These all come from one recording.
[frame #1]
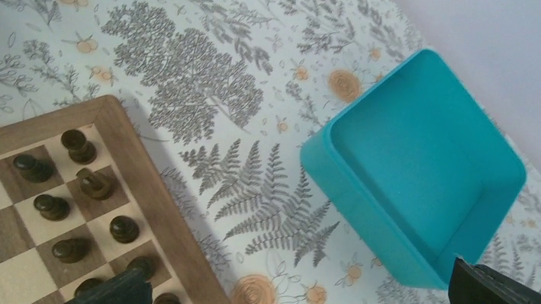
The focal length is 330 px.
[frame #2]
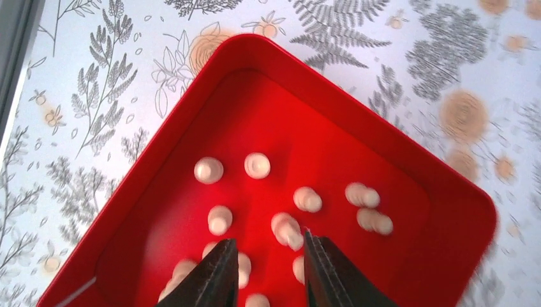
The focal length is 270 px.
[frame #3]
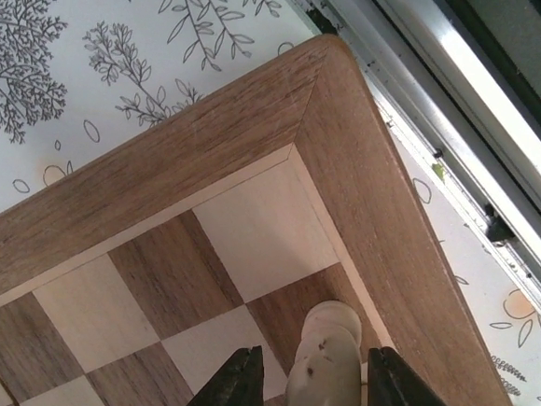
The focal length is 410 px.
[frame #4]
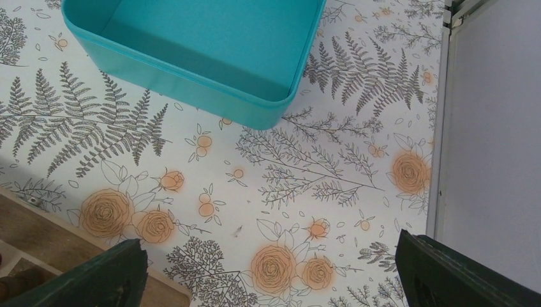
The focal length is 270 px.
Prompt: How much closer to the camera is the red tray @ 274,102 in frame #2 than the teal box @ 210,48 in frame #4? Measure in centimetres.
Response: 7.8 centimeters

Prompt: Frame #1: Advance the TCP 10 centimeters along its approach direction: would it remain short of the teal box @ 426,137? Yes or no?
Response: yes

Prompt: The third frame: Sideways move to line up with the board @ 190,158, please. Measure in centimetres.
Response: left by 3.3 centimeters

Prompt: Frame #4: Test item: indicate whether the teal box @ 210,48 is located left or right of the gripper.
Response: left

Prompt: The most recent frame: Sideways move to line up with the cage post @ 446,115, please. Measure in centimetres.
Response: right by 21.3 centimeters

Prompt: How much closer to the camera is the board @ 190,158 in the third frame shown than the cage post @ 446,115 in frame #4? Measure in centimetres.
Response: 23.8 centimeters

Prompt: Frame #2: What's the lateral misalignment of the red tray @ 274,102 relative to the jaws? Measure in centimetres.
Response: left by 0.4 centimeters

